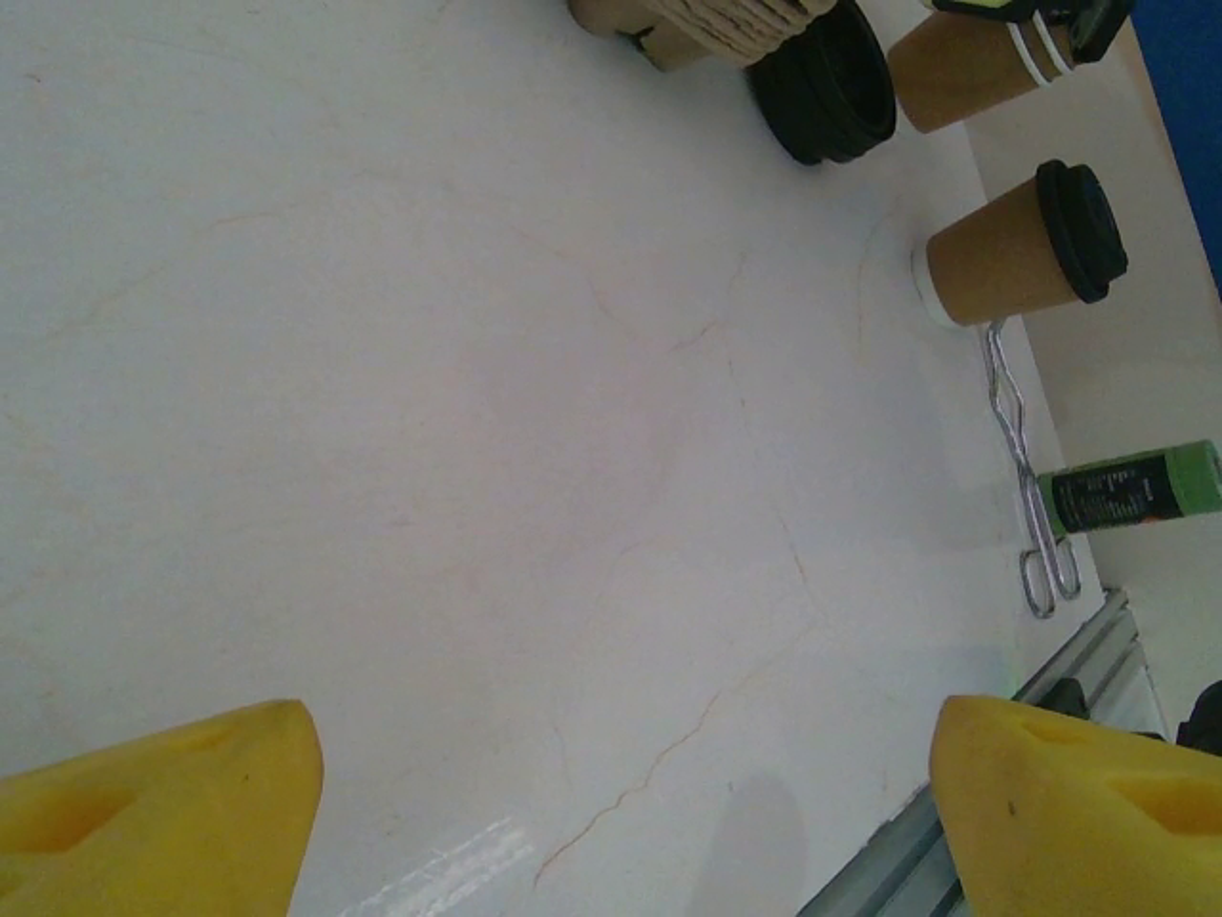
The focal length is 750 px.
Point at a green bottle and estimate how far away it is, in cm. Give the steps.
Location: (1156, 486)
Edges: (1127, 457), (1138, 521)
Apparent size = sqrt((1138 - 1127)^2 + (521 - 457)^2) = 65 px
True size ≈ 4.5 cm
Depth = focal length * true size / apparent size = 750 * 4.5 / 65 = 51.9 cm
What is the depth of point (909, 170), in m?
0.532
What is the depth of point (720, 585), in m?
0.286
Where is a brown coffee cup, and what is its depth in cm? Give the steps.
Location: (1041, 247)
Edges: (996, 199), (1036, 309)
Apparent size = sqrt((1036 - 996)^2 + (309 - 199)^2) = 117 px
True size ≈ 7.1 cm
Depth = focal length * true size / apparent size = 750 * 7.1 / 117 = 45.5 cm
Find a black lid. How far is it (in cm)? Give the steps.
Location: (1075, 209)
Edges: (1057, 160), (1106, 295)
Apparent size = sqrt((1106 - 1057)^2 + (295 - 160)^2) = 144 px
True size ≈ 8.4 cm
Depth = focal length * true size / apparent size = 750 * 8.4 / 144 = 43.8 cm
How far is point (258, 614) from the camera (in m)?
0.172
